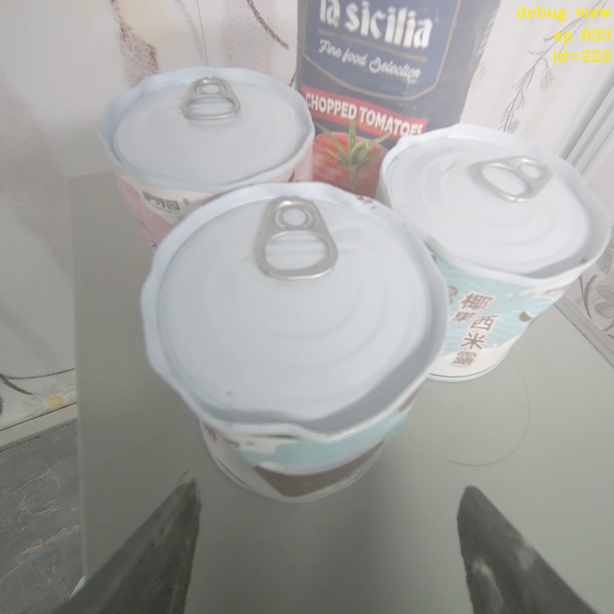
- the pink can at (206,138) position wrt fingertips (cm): left: 4.1; up: 8.2; forward: 7.0
